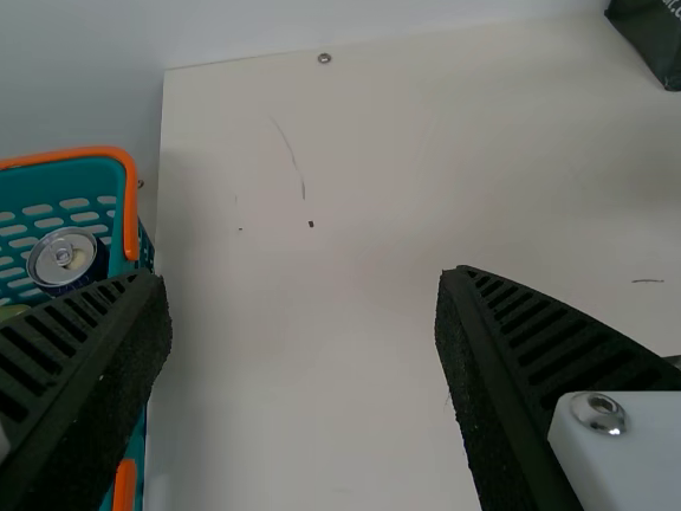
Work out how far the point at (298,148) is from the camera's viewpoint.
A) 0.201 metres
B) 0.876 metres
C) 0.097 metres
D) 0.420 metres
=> D
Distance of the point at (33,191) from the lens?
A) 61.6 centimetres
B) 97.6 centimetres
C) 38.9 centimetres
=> C
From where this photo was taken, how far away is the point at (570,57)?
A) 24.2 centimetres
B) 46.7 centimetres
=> B
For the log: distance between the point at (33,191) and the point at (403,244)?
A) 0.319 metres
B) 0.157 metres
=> A
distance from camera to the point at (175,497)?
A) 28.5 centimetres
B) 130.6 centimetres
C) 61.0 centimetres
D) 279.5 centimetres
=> A
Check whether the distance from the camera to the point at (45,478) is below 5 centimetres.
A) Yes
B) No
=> B
